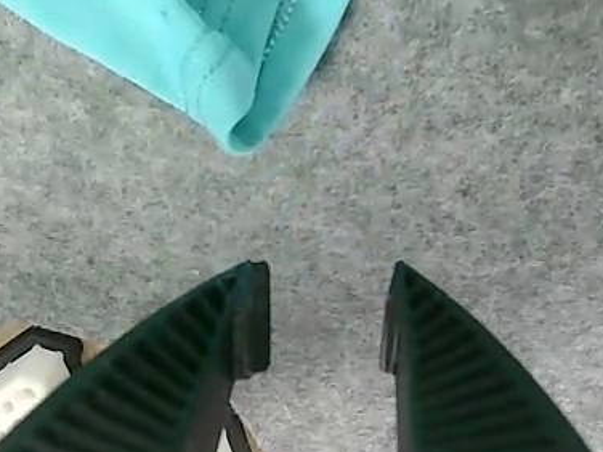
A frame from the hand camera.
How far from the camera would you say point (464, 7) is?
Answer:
I'd say 6.8 inches.
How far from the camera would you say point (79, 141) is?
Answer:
I'd say 8.1 inches.
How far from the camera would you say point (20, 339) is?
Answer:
I'd say 10.1 inches.
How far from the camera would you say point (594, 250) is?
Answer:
I'd say 8.2 inches.
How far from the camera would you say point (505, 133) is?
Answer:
I'd say 7.5 inches.
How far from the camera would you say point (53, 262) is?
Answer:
I'd say 9.2 inches.
